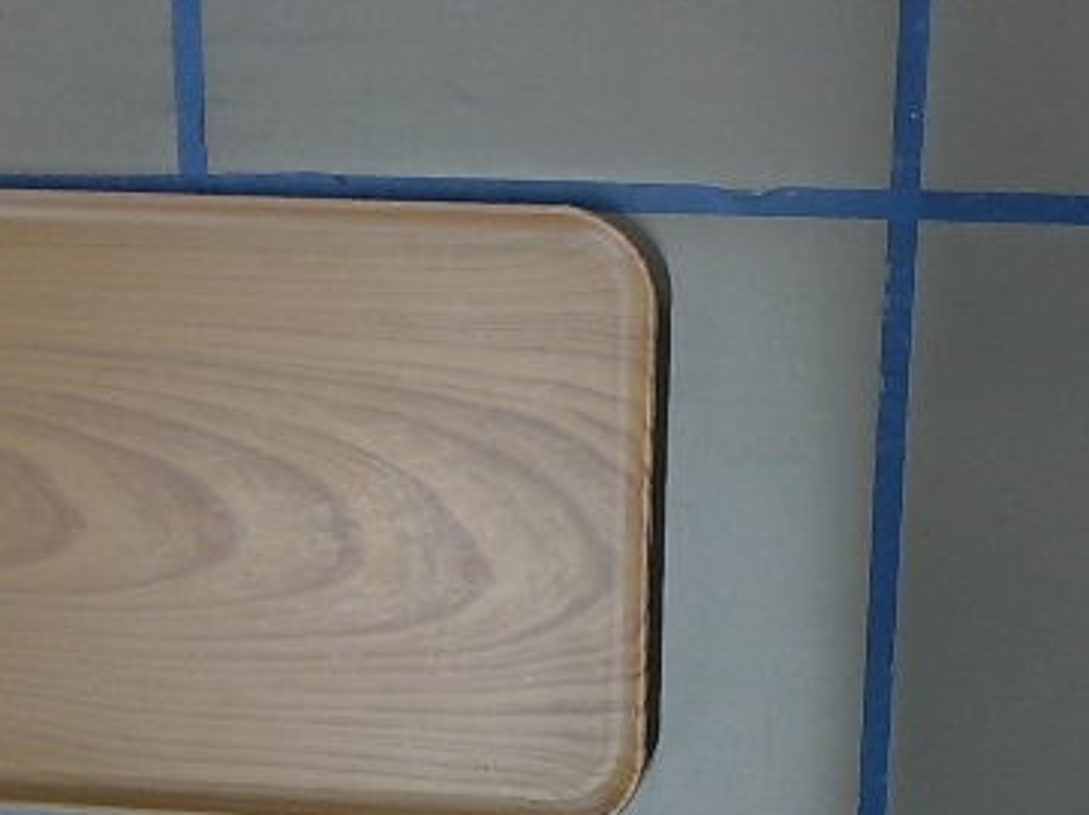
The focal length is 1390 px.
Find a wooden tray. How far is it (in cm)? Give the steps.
Pixel: (212, 503)
Opposite edges: (201, 811), (222, 201)
Apparent size = √((222 − 201)² + (811 − 201)²) = 610 px
Actual size ≈ 22.2 cm
Distance from the camera = focal length × actual size ÷ apparent size = 1390 × 22.2 ÷ 610 = 50.6 cm
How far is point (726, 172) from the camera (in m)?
0.464
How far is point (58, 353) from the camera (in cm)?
48.7
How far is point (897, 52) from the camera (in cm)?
45.4
